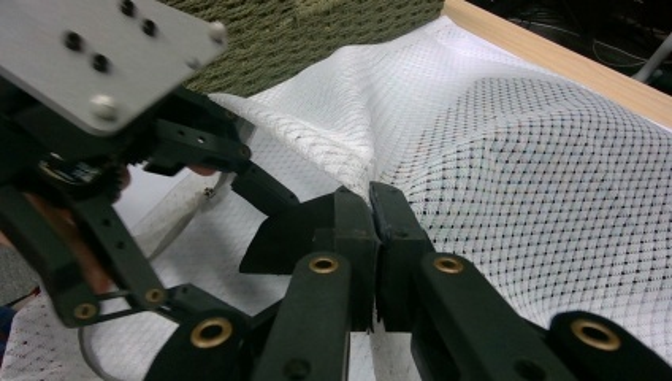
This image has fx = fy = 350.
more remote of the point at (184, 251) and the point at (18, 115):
The point at (184, 251).
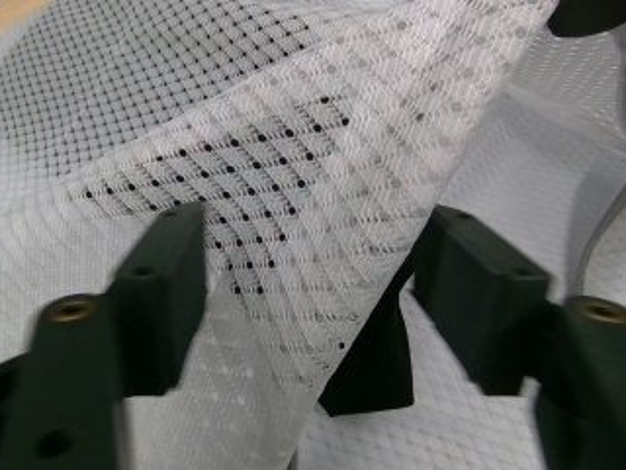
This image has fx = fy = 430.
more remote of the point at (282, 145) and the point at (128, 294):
The point at (282, 145).
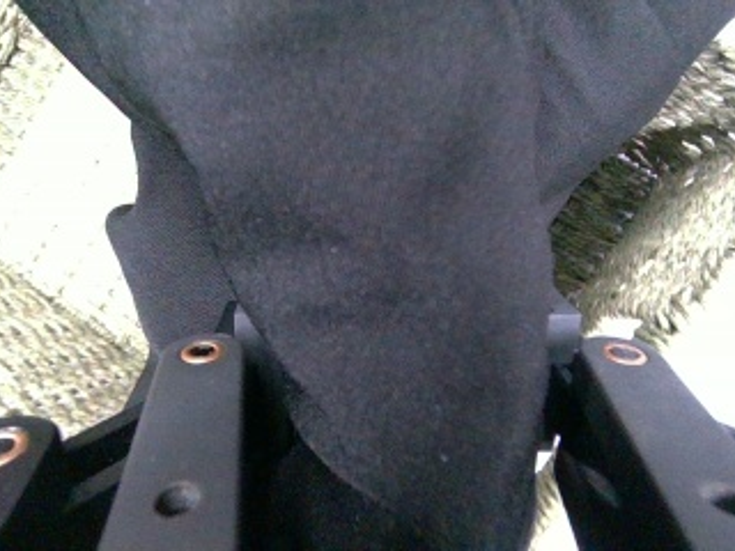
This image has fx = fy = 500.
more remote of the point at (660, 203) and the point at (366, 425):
The point at (660, 203).
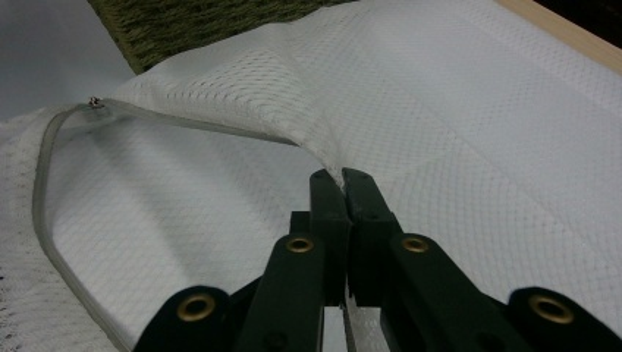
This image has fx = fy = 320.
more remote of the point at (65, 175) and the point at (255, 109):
The point at (65, 175).
